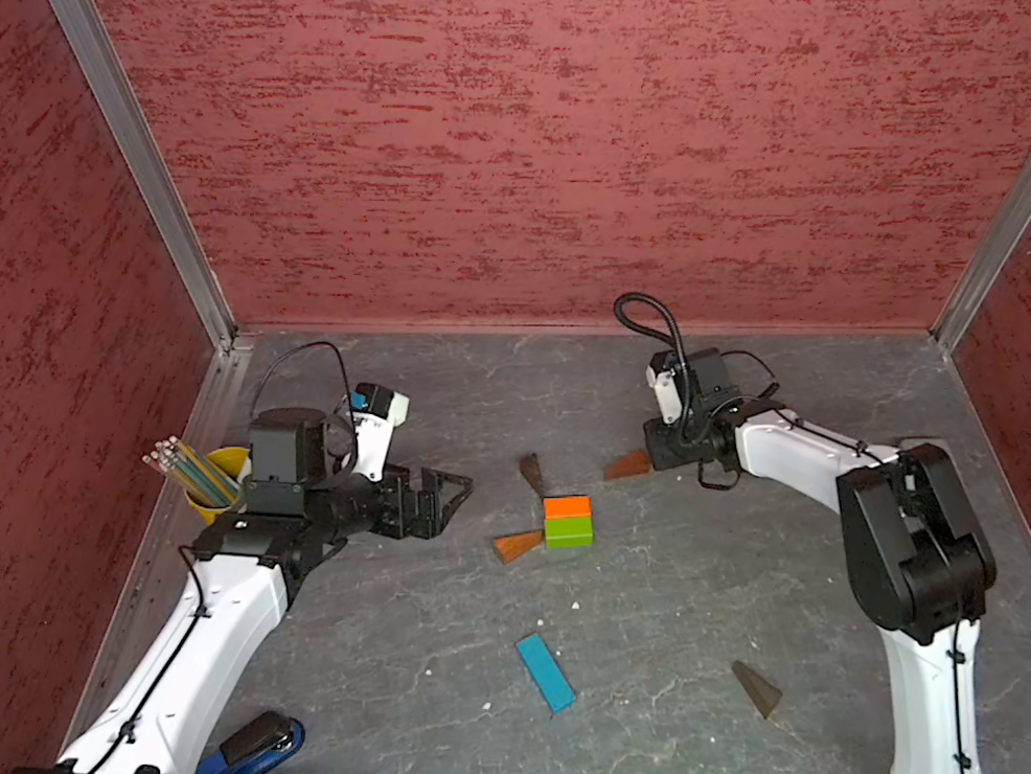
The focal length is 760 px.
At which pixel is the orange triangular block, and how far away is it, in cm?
(509, 548), 96.0 cm
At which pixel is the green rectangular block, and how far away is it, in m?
(558, 532), 0.968 m
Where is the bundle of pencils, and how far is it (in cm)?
(200, 473), 89.1 cm
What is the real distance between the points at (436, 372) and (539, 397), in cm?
16.8
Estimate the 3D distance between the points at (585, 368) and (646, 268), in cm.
18.2
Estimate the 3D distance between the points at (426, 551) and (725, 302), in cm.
61.7
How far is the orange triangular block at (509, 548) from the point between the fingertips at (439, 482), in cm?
18.0
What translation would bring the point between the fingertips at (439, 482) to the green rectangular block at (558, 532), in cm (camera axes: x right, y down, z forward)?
13.1, 7.9, 14.3
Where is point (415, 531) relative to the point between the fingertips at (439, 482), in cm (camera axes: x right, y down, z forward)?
-1.0, 3.9, -8.7
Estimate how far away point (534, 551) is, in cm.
98.2
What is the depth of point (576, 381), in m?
1.167
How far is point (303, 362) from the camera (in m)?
1.186
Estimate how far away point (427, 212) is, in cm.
108.1
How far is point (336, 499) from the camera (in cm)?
69.6
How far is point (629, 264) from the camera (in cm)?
115.0
